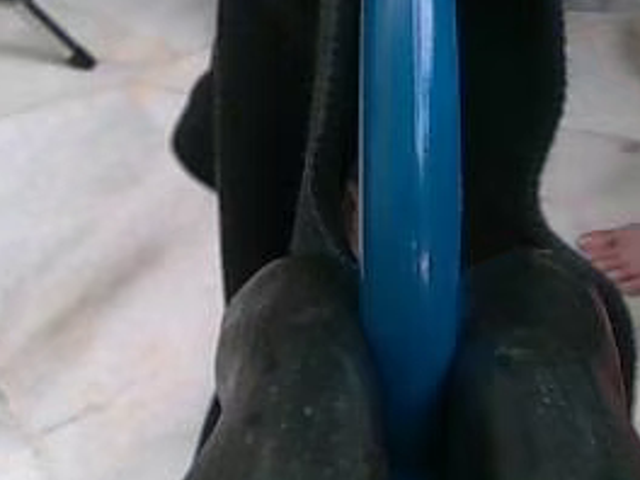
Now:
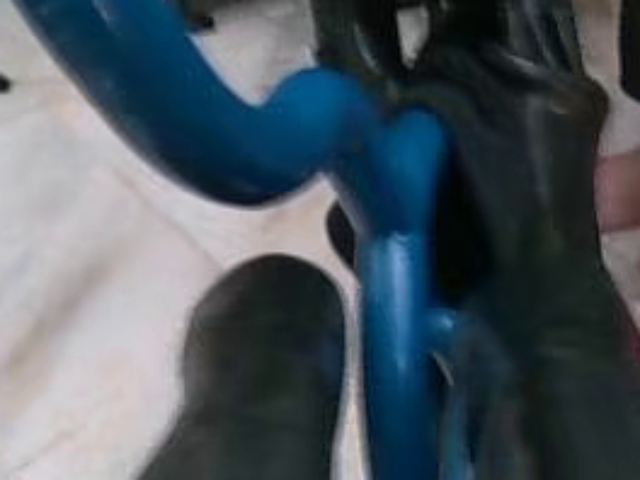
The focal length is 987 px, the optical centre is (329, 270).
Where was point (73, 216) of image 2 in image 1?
[136, 198]
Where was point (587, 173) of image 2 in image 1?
moved
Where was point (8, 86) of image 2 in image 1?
[93, 63]
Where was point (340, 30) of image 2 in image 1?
moved
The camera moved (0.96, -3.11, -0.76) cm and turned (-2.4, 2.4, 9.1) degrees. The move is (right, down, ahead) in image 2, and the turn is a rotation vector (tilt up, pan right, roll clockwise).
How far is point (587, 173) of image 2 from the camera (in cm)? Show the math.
Match in image 1: it moved, so can't triangulate
Depth by eye ≈ 15.8 cm
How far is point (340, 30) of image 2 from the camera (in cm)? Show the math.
Match in image 1: it moved, so can't triangulate
Depth by eye ≈ 17.3 cm
